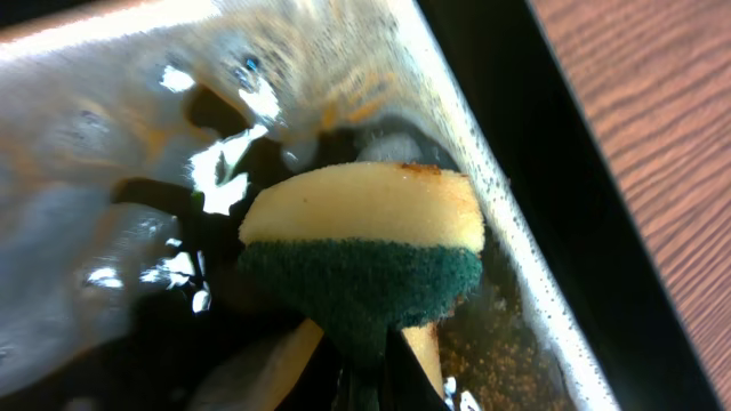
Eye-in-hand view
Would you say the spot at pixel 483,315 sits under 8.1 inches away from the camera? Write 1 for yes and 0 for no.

1

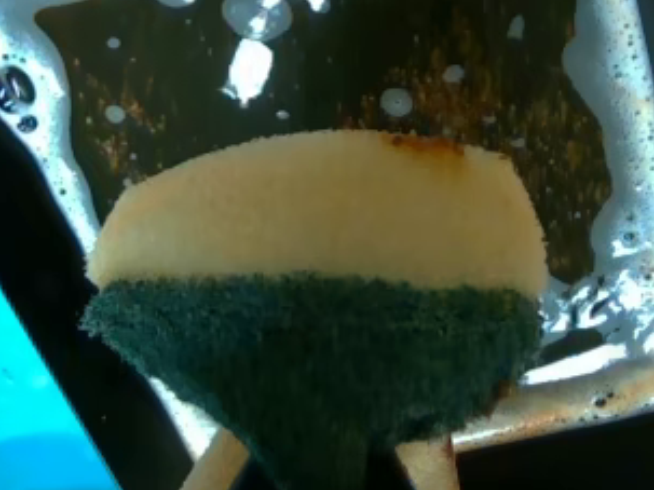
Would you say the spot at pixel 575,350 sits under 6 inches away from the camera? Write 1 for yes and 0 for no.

0

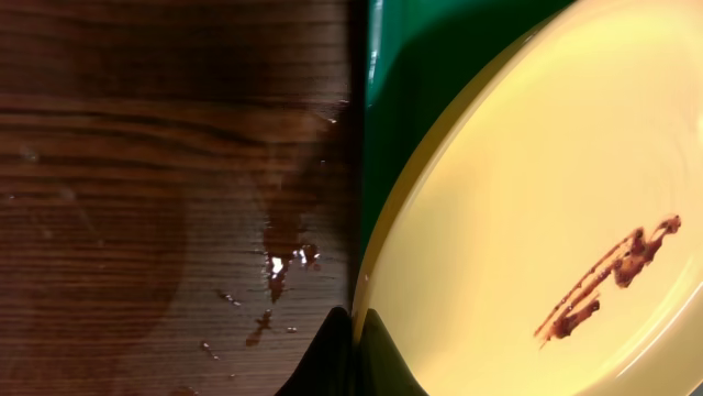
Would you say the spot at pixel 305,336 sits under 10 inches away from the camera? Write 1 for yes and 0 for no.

1

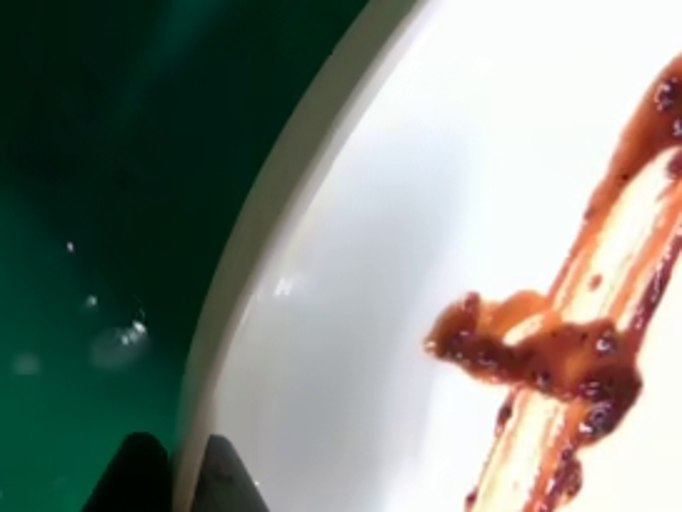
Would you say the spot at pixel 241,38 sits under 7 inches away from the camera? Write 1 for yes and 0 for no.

1

